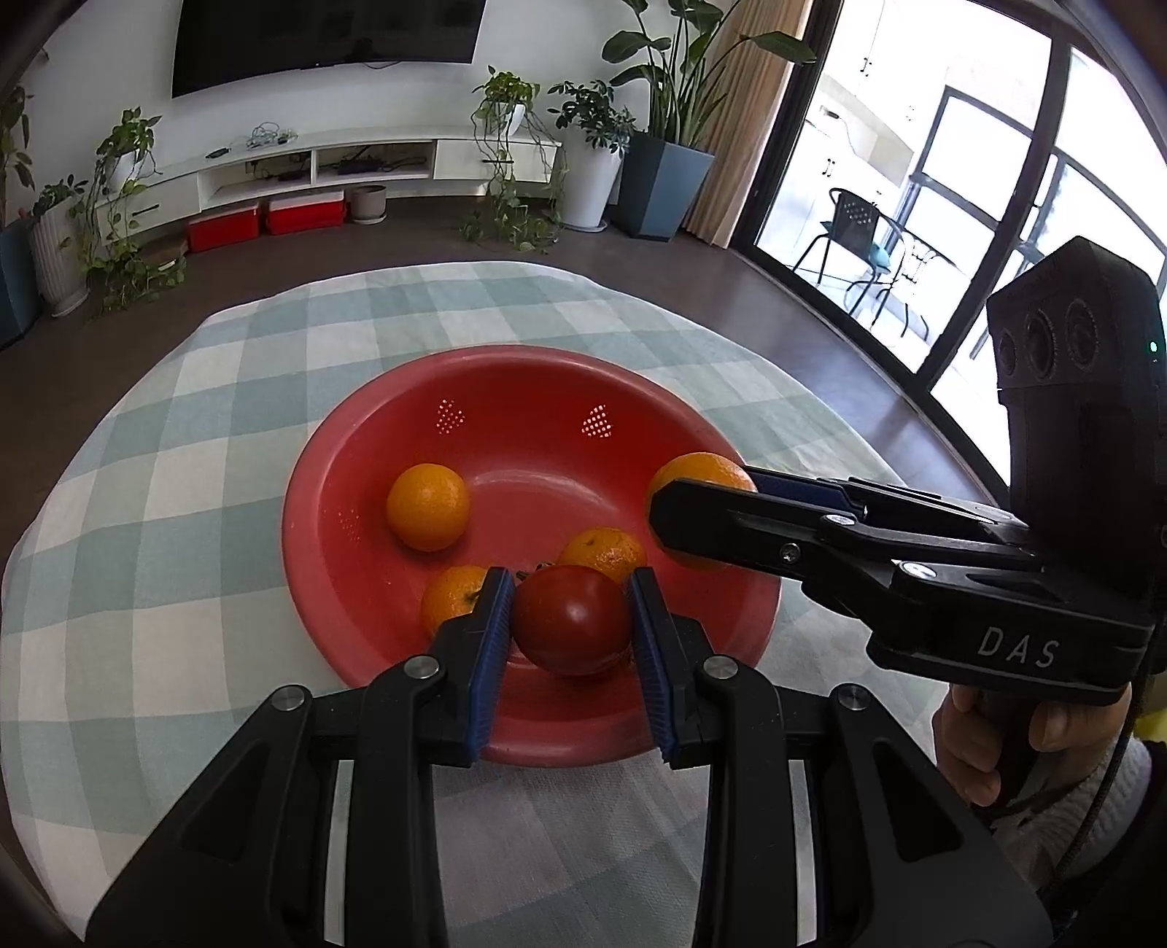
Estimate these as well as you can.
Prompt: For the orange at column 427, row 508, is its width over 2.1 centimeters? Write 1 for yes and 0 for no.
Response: 1

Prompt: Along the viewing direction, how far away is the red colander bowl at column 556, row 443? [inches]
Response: around 9.8 inches

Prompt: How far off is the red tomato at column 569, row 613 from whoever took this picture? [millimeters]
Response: around 103 millimeters

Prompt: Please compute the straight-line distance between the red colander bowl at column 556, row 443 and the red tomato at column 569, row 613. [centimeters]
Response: around 15.3 centimeters

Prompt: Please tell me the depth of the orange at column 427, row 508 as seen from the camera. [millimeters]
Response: around 184 millimeters

